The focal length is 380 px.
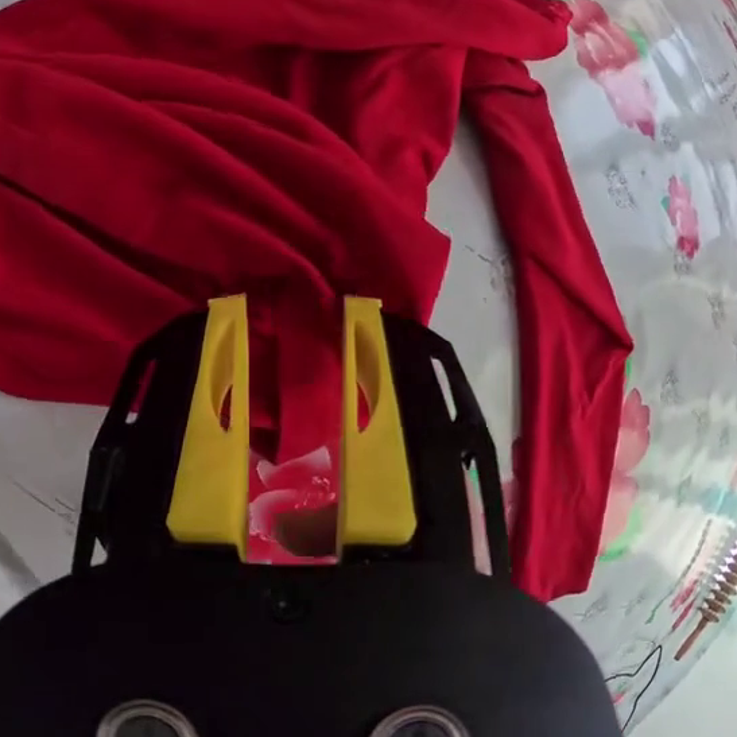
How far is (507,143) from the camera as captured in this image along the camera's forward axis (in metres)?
0.250

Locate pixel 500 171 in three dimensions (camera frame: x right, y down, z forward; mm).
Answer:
(110, -145, 266)

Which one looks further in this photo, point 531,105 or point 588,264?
point 588,264

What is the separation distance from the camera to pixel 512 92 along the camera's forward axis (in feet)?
0.793

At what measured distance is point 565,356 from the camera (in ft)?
1.049

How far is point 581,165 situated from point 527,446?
0.267 meters

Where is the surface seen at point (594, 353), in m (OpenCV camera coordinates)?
(0.218, -0.007, 0.340)

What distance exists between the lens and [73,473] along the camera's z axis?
208 millimetres

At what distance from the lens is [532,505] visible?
346 mm

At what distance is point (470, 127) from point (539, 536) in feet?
1.269

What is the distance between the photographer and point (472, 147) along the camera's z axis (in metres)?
0.269

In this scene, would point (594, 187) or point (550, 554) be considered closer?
point (594, 187)

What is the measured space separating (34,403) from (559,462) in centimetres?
44.6

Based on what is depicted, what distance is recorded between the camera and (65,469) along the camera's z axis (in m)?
0.206

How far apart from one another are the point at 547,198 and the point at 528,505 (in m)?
0.267

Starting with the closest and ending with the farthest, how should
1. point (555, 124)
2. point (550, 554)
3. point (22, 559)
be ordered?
point (22, 559)
point (555, 124)
point (550, 554)

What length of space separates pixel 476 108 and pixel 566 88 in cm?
16.1

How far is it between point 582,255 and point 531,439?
16.2cm

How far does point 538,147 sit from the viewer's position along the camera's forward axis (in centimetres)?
26.0

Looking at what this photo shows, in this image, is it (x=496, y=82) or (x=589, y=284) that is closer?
(x=496, y=82)

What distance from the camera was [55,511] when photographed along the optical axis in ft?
0.678

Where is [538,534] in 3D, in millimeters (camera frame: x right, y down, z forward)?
(180, 170, 367)

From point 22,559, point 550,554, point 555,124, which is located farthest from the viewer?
point 550,554
